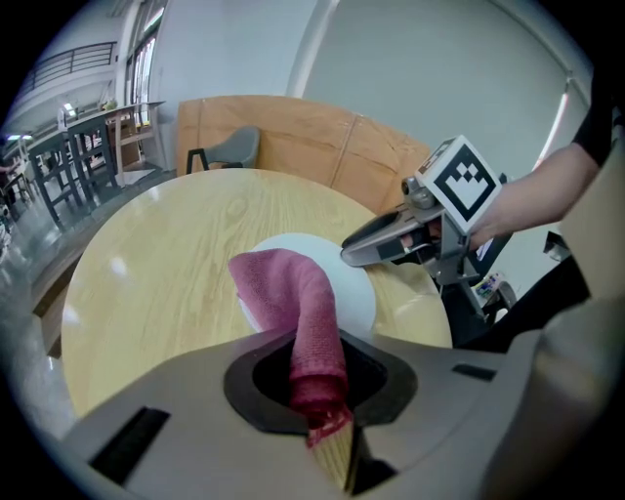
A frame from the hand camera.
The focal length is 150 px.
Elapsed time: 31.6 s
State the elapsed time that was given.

The elapsed time given is 31.6 s.

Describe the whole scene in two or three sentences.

A gripper holds a pink cloth over a white plate on a round, light wood-grain table, while a person's arm reaches in from the right with another gripper device carrying a black-and-white marker. Behind the table are a grey chair and a brown panel-like object against a pale wall. Taller tables and chairs stand in the background on the left.

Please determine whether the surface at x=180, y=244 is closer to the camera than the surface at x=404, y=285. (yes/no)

yes

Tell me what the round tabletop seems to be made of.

It seems to be made of light-coloured wood or a wood-look laminate.

